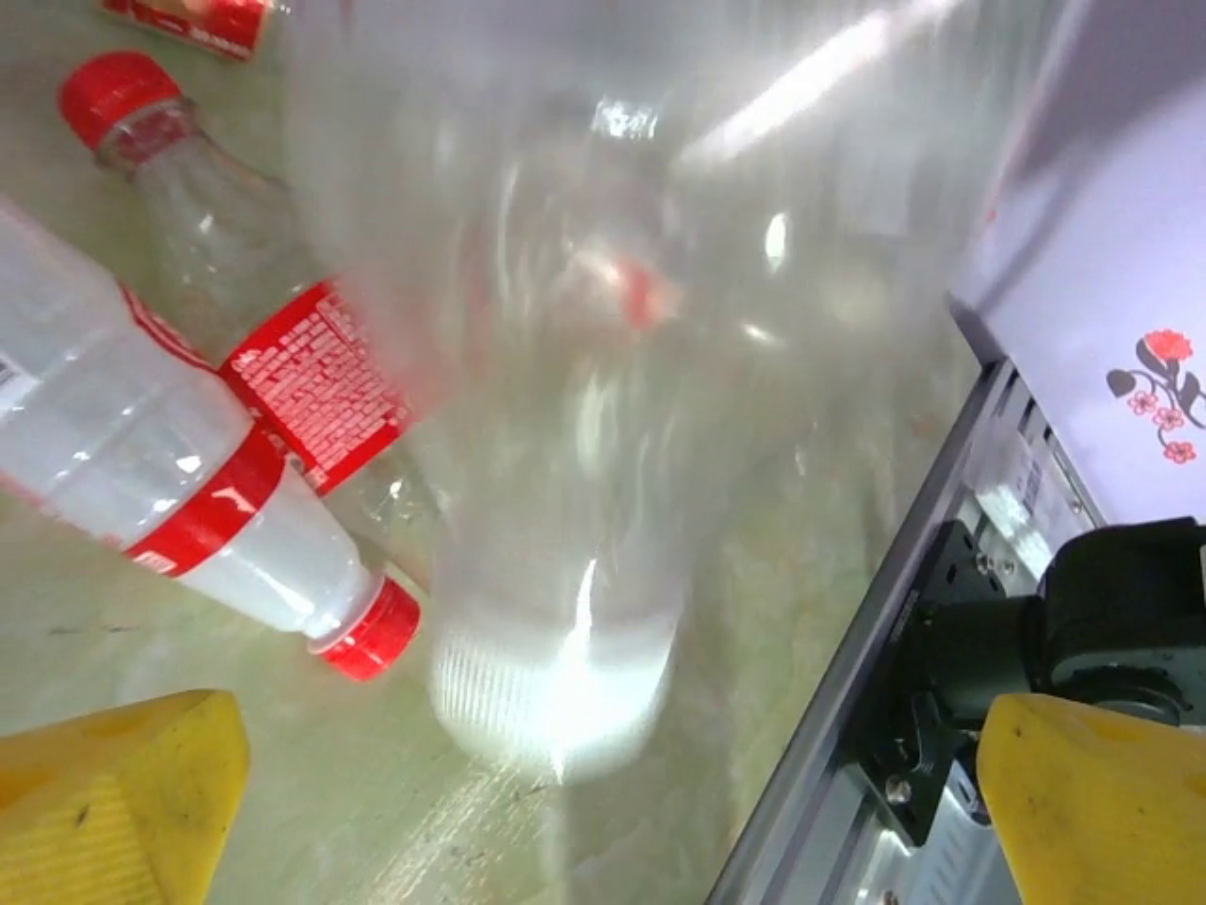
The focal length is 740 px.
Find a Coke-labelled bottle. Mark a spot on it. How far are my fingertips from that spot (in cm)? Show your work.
Where the fingertips would meet: pixel (611, 683), depth ≈ 9.5 cm
Coke-labelled bottle: pixel (127, 442), depth ≈ 17.1 cm
Forward = object depth − fingertip depth = 17.1 − 9.5 = 7.6 cm
Right of the fingertips ≈ -11.2 cm
Down from the fingertips ≈ -3.2 cm
Straight-line distance = √(forward² + right² + down²) = √(7.6² + (-11.2)² + (-3.2)²) = 13.9 cm
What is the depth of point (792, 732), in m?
0.347
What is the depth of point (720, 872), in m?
0.300
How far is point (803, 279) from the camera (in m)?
0.444
